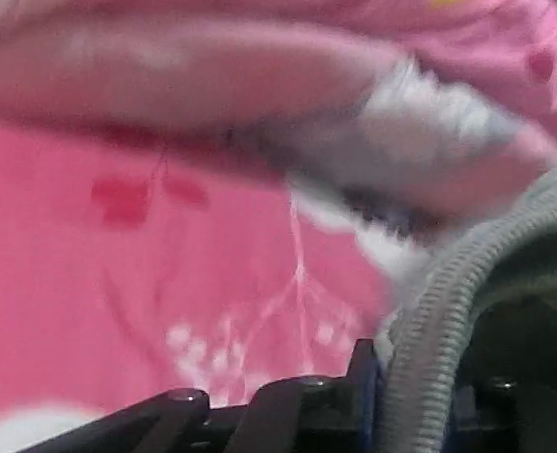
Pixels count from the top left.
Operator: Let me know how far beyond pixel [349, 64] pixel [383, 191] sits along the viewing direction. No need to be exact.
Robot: About 129 mm
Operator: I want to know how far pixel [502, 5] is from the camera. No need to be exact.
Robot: About 540 mm
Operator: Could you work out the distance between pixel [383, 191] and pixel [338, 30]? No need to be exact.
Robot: About 193 mm
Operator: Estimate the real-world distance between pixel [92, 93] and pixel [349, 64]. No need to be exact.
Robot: About 231 mm
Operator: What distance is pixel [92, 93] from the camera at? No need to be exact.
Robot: About 500 mm
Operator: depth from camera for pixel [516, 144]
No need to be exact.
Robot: About 558 mm
